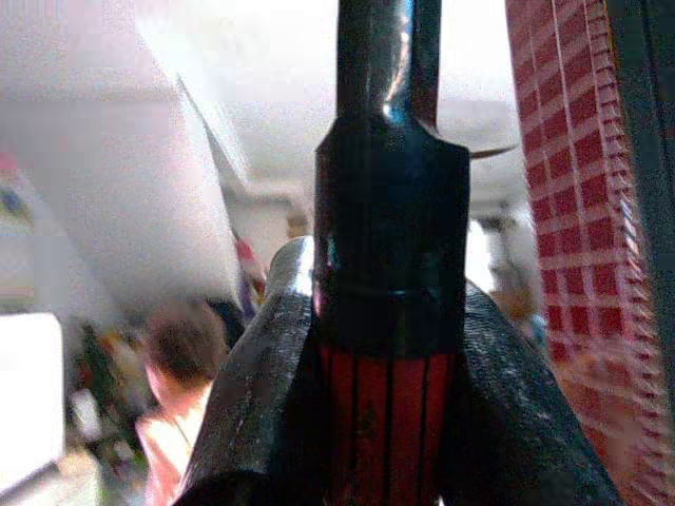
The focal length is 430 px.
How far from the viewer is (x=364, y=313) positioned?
2.21 inches

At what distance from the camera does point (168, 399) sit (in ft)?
2.92

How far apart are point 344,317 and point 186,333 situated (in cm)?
91.8

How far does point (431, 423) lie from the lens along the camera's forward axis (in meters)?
0.06

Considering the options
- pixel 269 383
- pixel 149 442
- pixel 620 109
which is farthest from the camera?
pixel 149 442

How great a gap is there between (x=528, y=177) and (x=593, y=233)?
12.5cm

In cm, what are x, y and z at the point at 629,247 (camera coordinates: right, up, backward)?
(27.8, 0.4, -41.2)

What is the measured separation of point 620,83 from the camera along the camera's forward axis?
1.311ft

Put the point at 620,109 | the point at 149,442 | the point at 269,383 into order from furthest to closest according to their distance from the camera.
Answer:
1. the point at 149,442
2. the point at 620,109
3. the point at 269,383

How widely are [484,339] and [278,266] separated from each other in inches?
1.53

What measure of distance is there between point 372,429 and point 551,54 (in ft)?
1.80

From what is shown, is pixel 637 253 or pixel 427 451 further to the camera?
pixel 637 253

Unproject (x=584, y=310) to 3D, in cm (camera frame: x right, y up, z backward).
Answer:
(27.3, -6.6, -47.9)

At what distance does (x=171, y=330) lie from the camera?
89.9 cm

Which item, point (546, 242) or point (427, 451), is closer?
point (427, 451)

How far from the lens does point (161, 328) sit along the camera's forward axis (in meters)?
0.90

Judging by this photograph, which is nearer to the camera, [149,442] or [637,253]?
[637,253]

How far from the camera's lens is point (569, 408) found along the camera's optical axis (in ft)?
0.18

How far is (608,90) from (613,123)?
3.4 cm

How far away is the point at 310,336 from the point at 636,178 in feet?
1.45

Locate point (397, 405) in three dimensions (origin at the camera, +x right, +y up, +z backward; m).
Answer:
(0.007, -0.020, -0.057)

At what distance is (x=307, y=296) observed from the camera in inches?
2.67

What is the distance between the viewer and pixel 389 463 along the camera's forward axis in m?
0.06
